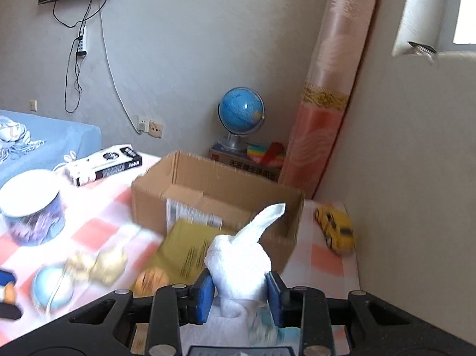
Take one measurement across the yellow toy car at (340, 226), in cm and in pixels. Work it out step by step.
True span ≈ 5.4 cm
Endpoints: (323, 235), (351, 221)
Span in pixels = √((351 - 323)² + (235 - 221)²) = 31 px
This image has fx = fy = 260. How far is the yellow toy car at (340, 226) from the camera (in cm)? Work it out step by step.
Distance from the camera = focal length · true span / span in pixels = 260 · 5.4 / 31 = 45.3 cm
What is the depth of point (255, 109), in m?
1.058
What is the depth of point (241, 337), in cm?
11.5
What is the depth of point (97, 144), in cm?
88.3
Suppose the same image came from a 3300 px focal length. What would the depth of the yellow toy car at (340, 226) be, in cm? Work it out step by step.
Distance from the camera = focal length · true span / span in pixels = 3300 · 5.4 / 31 = 574.8 cm
